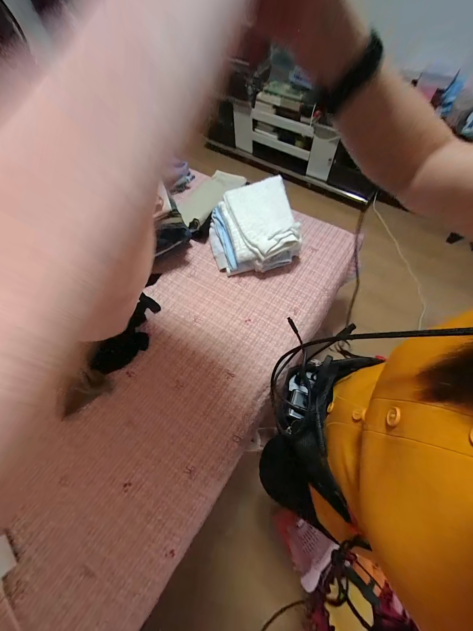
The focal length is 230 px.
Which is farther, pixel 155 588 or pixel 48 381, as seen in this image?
pixel 48 381

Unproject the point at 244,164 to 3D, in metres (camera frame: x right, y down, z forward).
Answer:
(0.077, -1.408, 2.174)

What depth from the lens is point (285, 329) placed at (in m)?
0.839

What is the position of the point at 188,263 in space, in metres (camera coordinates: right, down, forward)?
(-0.205, -0.223, 1.002)

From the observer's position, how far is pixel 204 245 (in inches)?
40.47

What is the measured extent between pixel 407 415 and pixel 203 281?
0.834 m

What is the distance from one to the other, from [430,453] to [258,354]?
63.4 centimetres

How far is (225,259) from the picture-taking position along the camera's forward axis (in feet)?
3.065

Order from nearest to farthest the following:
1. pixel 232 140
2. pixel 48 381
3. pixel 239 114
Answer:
pixel 48 381
pixel 239 114
pixel 232 140

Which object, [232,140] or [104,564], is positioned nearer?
[104,564]

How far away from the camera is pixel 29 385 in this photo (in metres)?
0.792

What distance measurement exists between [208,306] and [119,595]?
81.9cm

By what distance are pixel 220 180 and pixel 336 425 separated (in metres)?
1.183

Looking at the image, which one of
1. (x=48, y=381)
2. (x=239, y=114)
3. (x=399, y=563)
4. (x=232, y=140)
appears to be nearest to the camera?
(x=399, y=563)

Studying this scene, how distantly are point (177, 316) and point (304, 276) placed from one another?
52.8 centimetres

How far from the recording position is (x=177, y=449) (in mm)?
703

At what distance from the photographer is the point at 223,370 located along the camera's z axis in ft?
2.574

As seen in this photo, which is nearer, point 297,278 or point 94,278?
point 94,278

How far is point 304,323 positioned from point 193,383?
444 mm

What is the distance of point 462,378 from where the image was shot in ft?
0.585

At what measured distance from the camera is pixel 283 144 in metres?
1.859

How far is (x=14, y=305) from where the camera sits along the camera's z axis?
720mm

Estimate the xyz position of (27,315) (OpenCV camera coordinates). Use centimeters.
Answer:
(-68.9, 0.2, 76.9)
